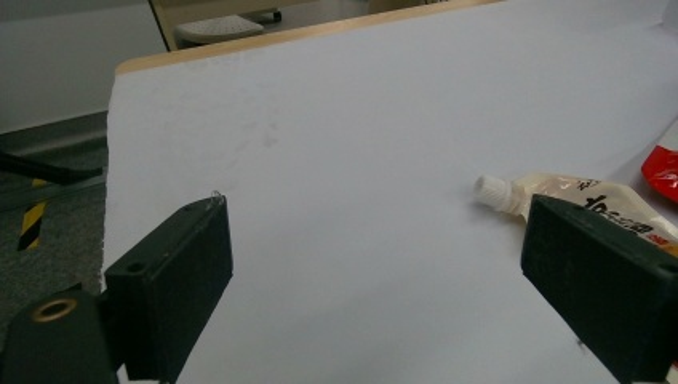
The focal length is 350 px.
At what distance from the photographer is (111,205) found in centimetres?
23.2

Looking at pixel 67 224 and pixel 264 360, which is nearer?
pixel 264 360

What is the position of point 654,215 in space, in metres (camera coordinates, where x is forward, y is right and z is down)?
(0.211, 0.193, 0.014)

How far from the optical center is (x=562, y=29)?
1.400 feet

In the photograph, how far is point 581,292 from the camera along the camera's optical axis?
0.076 meters

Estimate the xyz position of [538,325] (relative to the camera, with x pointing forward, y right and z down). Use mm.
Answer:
(170, 98, 66)

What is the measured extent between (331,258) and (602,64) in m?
0.366

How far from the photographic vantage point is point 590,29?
425 millimetres

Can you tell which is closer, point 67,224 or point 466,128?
point 466,128

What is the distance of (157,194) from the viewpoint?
0.785ft

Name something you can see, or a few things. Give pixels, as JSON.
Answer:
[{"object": "small spouted pouch", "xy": [576, 199]}]

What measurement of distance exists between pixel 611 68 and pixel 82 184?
1396 millimetres

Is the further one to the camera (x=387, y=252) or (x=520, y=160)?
(x=520, y=160)

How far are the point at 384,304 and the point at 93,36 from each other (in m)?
1.392

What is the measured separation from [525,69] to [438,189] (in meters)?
0.212

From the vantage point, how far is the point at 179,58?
401 millimetres

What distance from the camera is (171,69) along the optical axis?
0.370 metres

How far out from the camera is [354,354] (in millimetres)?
163
